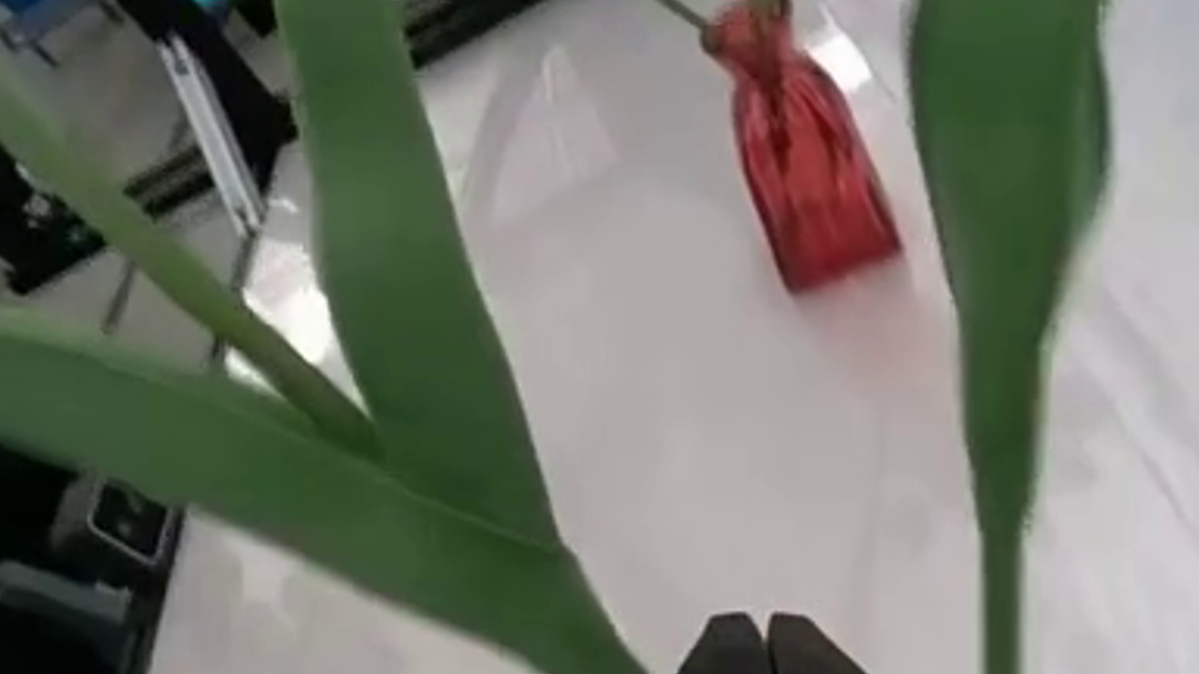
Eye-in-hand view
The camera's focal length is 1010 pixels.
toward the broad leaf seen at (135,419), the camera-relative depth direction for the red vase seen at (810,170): closer
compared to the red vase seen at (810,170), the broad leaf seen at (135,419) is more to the left in this shot.
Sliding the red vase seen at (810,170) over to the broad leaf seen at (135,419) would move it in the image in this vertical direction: down.
